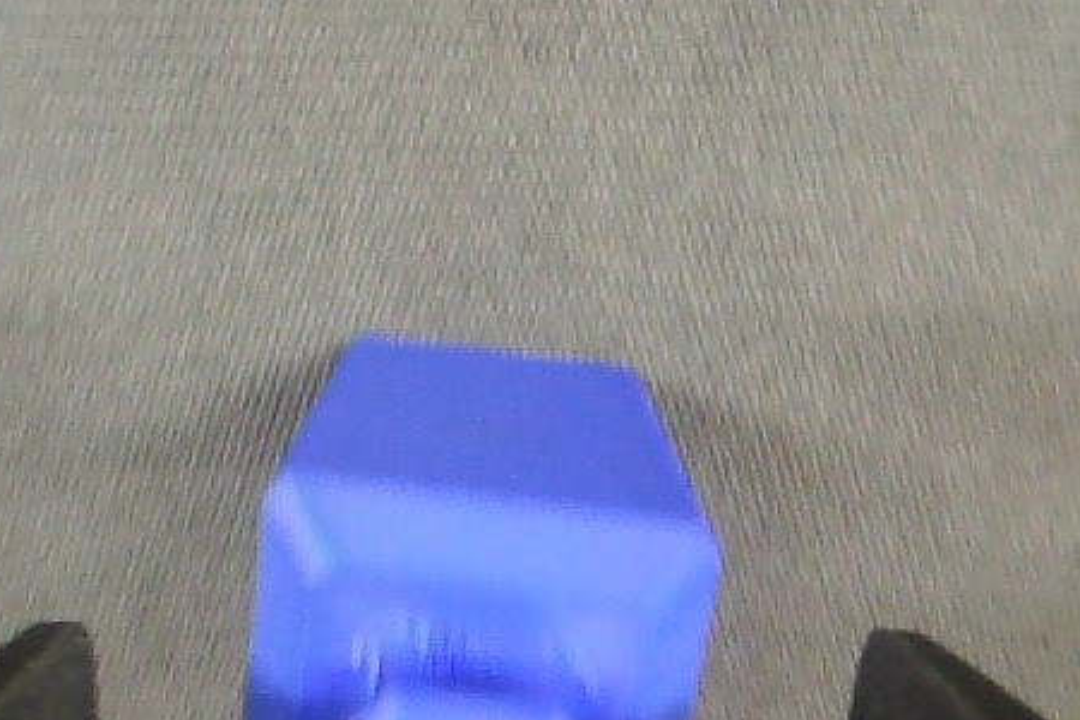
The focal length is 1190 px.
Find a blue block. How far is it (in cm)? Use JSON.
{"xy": [488, 586], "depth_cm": 11.4}
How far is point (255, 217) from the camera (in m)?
0.180
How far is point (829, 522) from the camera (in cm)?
18.8
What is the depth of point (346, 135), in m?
0.176
